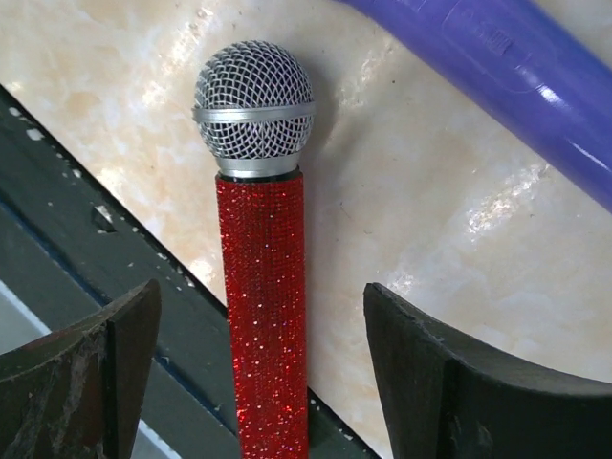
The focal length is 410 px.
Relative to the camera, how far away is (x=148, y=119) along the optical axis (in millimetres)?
215

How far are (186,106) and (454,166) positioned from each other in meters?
0.132

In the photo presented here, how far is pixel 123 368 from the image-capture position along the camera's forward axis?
0.104 m

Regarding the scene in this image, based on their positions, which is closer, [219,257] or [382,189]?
[382,189]

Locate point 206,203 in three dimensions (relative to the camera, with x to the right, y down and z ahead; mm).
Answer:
(-55, -14, 222)

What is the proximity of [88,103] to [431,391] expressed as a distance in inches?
8.82

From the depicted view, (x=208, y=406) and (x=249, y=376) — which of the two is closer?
(x=249, y=376)

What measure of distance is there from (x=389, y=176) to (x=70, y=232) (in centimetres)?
19.9

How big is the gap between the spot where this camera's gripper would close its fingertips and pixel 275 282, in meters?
0.035

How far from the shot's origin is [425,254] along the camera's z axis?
0.657 feet

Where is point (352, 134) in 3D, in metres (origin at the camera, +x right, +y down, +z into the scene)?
(0.021, -0.043, 0.191)

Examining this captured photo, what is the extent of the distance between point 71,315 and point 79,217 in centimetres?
7.2

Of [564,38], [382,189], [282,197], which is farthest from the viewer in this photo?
[382,189]

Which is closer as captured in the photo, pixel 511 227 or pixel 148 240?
pixel 511 227

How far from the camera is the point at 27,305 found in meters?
0.278

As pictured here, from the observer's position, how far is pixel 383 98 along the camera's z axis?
18.3cm

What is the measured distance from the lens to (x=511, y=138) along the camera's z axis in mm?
176

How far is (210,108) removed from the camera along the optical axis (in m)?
0.155

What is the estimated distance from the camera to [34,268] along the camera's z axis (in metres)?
0.264

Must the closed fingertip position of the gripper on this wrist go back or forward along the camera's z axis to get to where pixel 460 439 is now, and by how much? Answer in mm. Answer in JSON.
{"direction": "back", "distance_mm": 71}

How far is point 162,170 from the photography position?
222mm

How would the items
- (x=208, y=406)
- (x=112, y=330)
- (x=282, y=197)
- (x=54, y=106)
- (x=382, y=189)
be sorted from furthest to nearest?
1. (x=208, y=406)
2. (x=54, y=106)
3. (x=382, y=189)
4. (x=282, y=197)
5. (x=112, y=330)

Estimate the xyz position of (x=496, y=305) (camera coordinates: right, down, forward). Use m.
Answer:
(0.088, 0.035, 0.199)

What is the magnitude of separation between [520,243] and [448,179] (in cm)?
4.2

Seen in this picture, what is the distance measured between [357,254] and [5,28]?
0.233 m

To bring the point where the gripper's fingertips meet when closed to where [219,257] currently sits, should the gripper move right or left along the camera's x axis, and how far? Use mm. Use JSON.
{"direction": "left", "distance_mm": 33}

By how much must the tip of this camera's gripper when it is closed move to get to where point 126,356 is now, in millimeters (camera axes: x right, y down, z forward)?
(-32, 12, -42)
